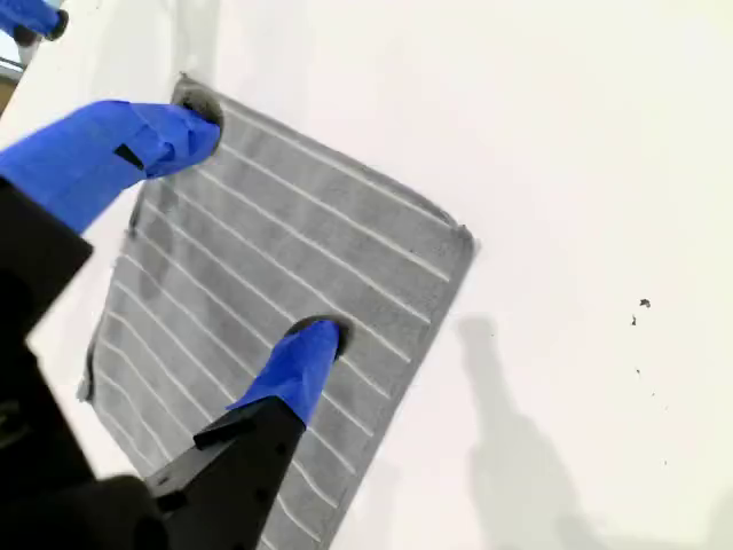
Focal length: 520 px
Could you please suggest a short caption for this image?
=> Gripper pressing on a striped grey cloth
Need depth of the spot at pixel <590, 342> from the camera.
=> 8.8 in
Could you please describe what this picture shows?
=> A robotic gripper with blue-covered fingertips is touching a grey cloth with pale stripes that lies on a white surface.
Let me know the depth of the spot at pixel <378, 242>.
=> 11.6 in
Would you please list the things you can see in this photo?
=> I can see a striped grey cloth, a white surface, black gripper parts with blue-covered fingers, some shadows and a few small dark specks.
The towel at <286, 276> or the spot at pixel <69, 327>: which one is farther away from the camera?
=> the spot at pixel <69, 327>
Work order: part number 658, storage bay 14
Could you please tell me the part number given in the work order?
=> The part number given is 658.
